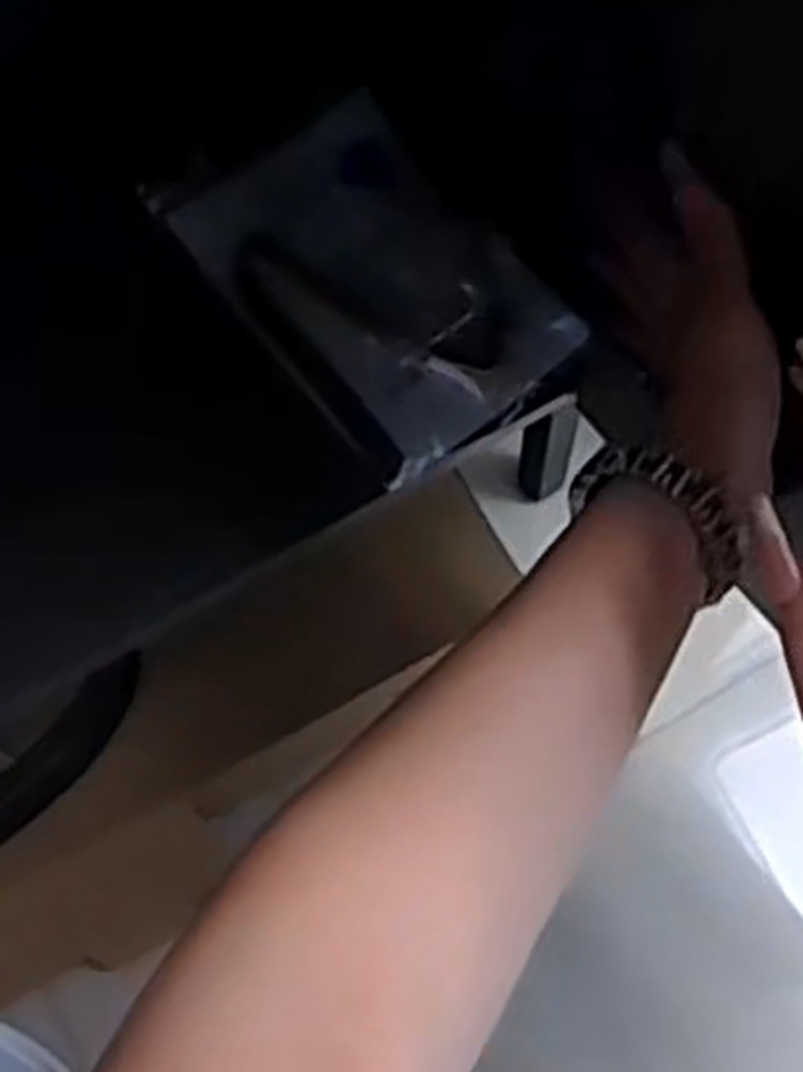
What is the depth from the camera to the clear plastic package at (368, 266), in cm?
75.1
